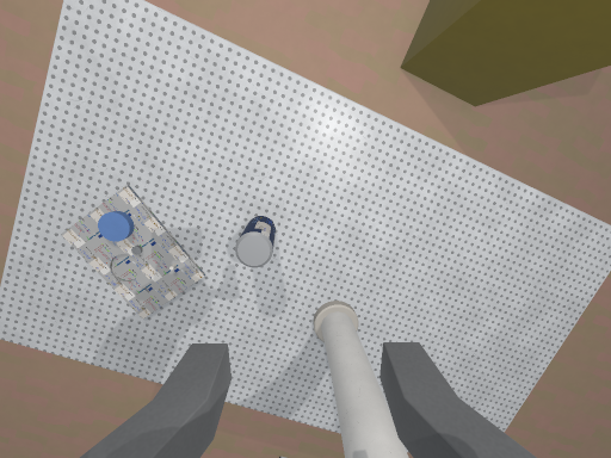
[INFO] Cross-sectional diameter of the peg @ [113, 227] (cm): 5.1
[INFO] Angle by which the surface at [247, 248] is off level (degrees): 0
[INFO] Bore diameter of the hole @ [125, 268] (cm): 5.4
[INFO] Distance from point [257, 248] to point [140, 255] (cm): 26.0
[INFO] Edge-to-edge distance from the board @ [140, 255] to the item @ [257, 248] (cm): 11.1
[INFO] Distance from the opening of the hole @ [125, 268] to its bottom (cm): 0.6
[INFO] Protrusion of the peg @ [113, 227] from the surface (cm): 1.5
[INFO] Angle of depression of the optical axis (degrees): 76
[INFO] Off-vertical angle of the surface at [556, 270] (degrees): 90
